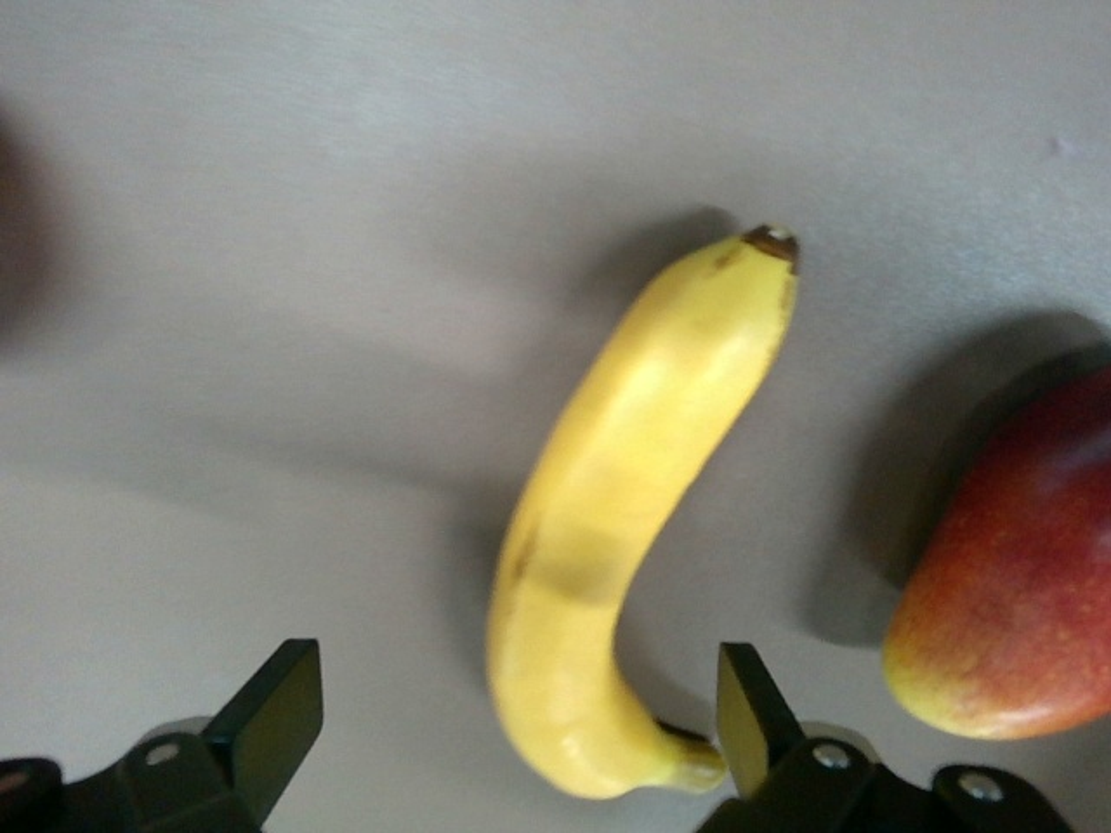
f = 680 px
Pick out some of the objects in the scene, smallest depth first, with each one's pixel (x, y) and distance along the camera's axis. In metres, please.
- yellow banana: [683, 363]; 0.156 m
- red mango: [1000, 627]; 0.170 m

